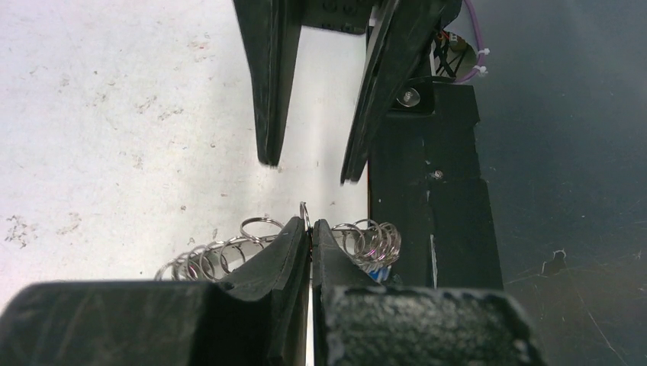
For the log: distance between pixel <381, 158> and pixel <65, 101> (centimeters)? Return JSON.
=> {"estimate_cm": 37.5}
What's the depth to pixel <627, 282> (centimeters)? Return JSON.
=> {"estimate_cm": 34.0}
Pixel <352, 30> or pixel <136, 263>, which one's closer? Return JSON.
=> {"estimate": "pixel <352, 30>"}
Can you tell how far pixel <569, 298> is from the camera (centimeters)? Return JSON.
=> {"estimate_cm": 33.0}
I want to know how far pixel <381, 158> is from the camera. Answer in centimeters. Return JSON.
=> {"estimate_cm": 37.9}
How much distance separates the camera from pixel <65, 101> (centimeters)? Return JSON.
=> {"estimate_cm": 38.4}
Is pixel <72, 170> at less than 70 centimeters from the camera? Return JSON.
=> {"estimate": true}
